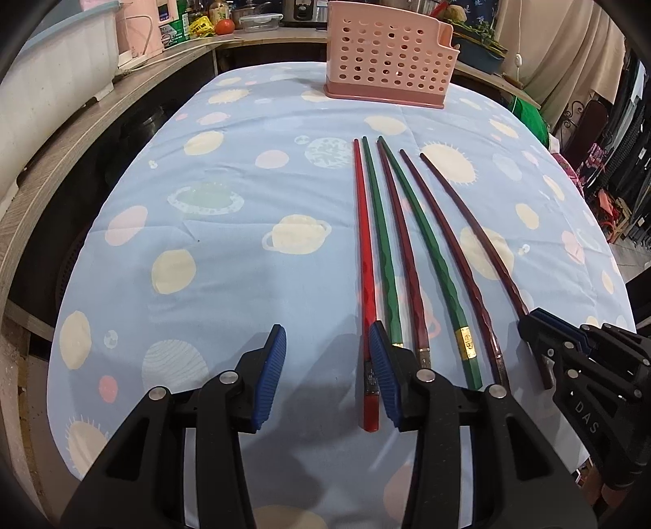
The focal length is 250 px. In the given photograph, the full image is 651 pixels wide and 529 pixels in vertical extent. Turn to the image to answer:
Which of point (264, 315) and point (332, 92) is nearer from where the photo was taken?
point (264, 315)

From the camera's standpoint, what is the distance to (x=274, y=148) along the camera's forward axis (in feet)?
0.708

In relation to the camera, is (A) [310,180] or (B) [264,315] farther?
(A) [310,180]

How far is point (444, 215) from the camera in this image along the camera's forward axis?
0.183 metres

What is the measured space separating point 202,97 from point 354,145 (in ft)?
0.934

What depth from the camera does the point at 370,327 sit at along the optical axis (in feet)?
0.394

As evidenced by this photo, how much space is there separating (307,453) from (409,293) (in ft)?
0.359

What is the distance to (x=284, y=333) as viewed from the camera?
0.406 ft

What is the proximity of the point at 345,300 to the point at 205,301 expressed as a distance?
8.5cm

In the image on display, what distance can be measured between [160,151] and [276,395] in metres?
0.273

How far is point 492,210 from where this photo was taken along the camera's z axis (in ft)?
0.631

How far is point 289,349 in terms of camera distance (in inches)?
5.04

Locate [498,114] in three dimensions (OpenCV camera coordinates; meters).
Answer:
(0.355, -0.308, 0.355)

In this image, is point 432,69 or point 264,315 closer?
point 264,315

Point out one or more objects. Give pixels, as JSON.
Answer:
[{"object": "white tub", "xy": [48, 86]}, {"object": "wooden counter", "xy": [61, 155]}]

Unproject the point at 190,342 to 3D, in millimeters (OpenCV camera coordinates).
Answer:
(-79, 46, 124)

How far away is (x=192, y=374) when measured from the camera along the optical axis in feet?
0.378

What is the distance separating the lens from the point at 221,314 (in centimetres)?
13.5
